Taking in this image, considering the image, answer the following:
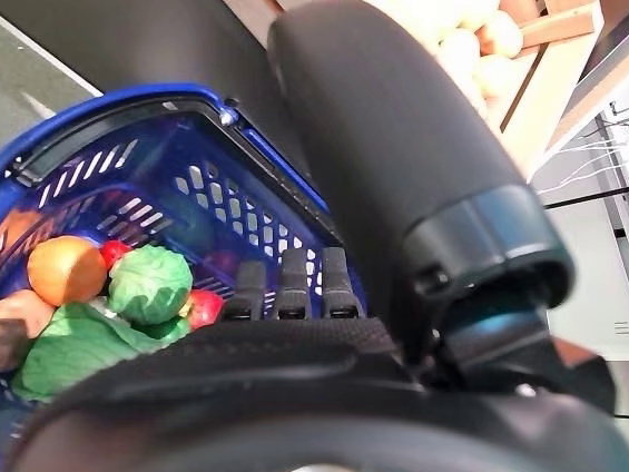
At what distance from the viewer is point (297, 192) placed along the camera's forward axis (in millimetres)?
302

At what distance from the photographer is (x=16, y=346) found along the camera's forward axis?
0.30 m

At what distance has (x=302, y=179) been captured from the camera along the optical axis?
30.6 centimetres

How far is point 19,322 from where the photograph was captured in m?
0.31

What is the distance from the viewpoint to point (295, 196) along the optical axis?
30.0 cm

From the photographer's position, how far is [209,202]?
1.088 feet

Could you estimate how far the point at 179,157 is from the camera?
288 mm

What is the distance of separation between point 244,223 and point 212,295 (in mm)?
140

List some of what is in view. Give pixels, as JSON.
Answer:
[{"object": "vegetables", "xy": [146, 282]}]

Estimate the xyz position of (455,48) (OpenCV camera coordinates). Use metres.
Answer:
(0.152, -0.202, 0.352)

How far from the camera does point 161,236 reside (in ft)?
1.26

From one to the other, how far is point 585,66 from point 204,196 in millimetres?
459

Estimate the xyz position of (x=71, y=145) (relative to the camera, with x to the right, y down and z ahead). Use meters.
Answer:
(-0.128, -0.048, 0.181)
